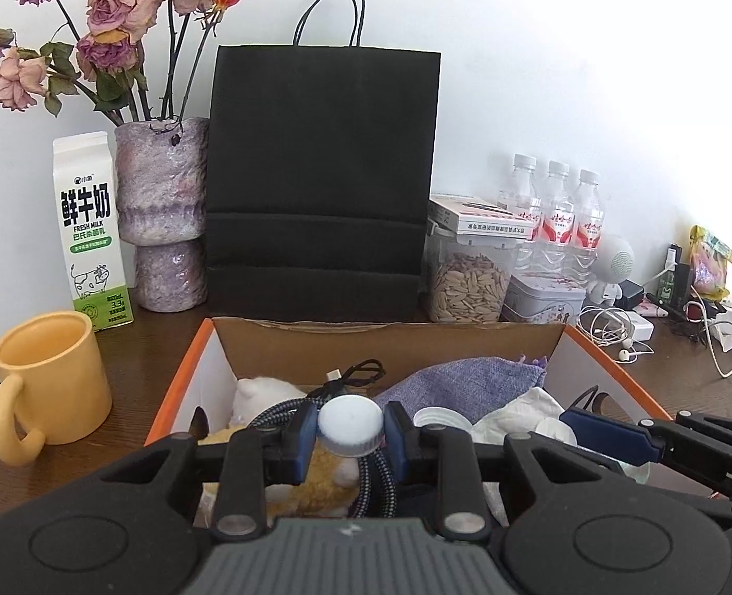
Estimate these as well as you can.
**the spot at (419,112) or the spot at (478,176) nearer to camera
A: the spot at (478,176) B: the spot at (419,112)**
B

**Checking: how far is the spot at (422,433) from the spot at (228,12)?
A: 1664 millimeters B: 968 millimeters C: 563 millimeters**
C

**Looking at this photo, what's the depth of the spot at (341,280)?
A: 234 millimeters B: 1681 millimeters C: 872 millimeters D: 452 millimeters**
D

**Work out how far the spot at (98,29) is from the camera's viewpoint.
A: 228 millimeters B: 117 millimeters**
A

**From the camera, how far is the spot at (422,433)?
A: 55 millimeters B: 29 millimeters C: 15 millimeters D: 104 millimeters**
D

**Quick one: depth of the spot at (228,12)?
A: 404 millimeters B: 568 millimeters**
A

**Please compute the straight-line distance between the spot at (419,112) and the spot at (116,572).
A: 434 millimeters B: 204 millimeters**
A

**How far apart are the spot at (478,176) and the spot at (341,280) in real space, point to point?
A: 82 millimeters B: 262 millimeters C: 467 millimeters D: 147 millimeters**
B

